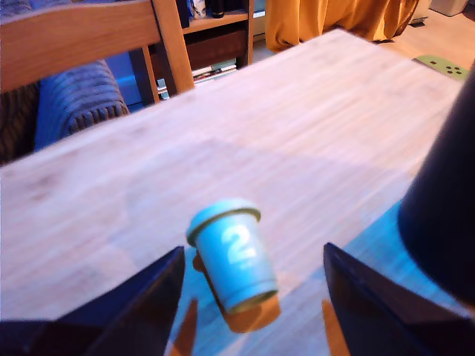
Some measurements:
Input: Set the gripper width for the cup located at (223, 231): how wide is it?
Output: 1.0 inches
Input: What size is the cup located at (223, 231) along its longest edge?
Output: 1.8 inches
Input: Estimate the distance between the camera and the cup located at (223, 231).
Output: 5.6 inches
